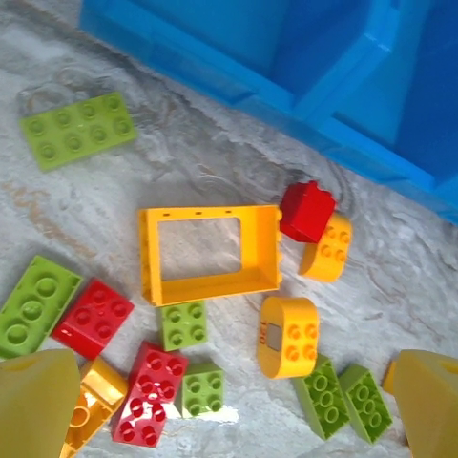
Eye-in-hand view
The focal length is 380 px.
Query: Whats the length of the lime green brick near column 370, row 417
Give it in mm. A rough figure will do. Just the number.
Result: 70
